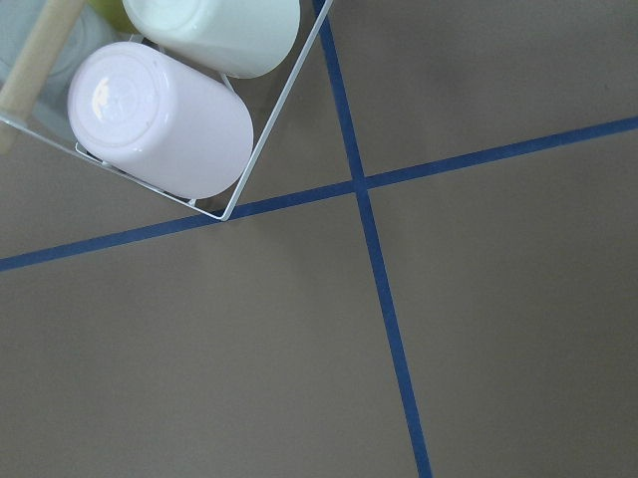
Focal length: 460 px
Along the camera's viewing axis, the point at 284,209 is 37 centimeters out.
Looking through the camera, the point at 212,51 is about 25 centimeters away.
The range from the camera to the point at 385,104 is 37 centimeters.
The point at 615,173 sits 36 centimeters from the camera.
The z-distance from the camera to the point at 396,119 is 37 centimeters.
